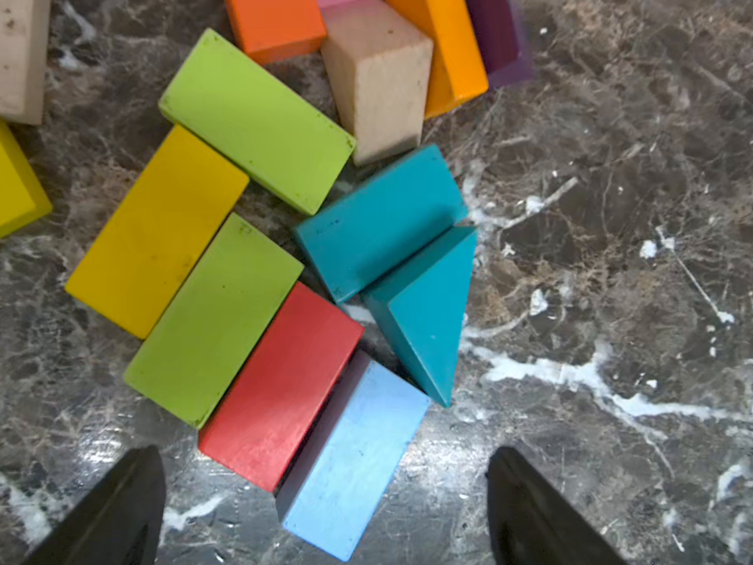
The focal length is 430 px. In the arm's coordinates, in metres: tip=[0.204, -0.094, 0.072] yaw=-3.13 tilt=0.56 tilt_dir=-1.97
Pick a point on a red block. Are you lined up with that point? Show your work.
Red block: pixel (283, 389)
Where the gripper would land: (283, 394)
Error right in the picture ≈ 0.000 m
Error up in the picture ≈ 0.002 m
Picture right, in the arm's axes = (cos(yaw), sin(yaw)) = (cos(-3.13), sin(-3.13)) = (-1.000, -0.012)
Picture up, in the arm's axes = (-sin(yaw), cos(yaw)) = (0.012, -1.000)
Move = error right × picture right + error up × picture up = 0.000 × (-1.000, -0.012) + 0.002 × (0.012, -1.000) = (0.000, -0.002) m
New position = tip + move = (0.204, -0.094) + (0.000, -0.002) = (0.204, -0.096) m
Length of the move = √(0.000² + (-0.002)²) = 0.002 m
Lined up (within 0.02 m)? 0.002 < 0.02, so yes
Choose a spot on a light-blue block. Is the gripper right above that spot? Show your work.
Light-blue block: pixel (352, 461)
Where the gripper would land: (283, 394)
Error right in the picture ≈ 0.025 m
Error up in the picture ≈ -0.024 m
Picture right, in the arm's axes = (cos(yaw), sin(yaw)) = (cos(-3.13), sin(-3.13)) = (-1.000, -0.012)
Picture up, in the arm's axes = (-sin(yaw), cos(yaw)) = (0.012, -1.000)
Move = error right × picture right + error up × picture up = 0.025 × (-1.000, -0.012) + (-0.024) × (0.012, -1.000) = (-0.025, 0.024) m
New position = tip + move = (0.204, -0.094) + (-0.025, 0.024) = (0.179, -0.070) m
Length of the move = √((-0.025)² + 0.024²) = 0.035 m
Lined up (within 0.02 m)? 0.035 ≥ 0.02, so no
